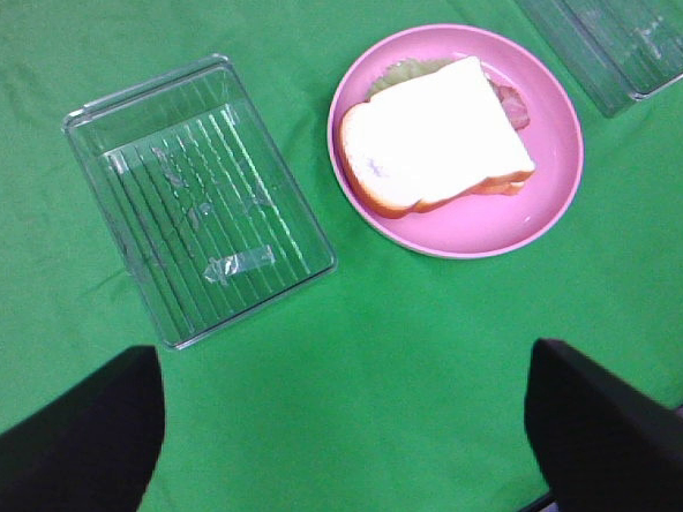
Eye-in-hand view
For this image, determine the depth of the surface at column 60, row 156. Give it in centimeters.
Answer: 46.0 cm
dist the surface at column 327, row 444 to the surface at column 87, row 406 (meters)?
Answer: 0.352 m
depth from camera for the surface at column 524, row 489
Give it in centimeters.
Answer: 42.8 cm
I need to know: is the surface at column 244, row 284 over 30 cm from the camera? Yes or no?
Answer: yes
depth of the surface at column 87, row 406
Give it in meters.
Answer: 0.091 m
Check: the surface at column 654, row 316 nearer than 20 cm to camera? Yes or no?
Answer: no
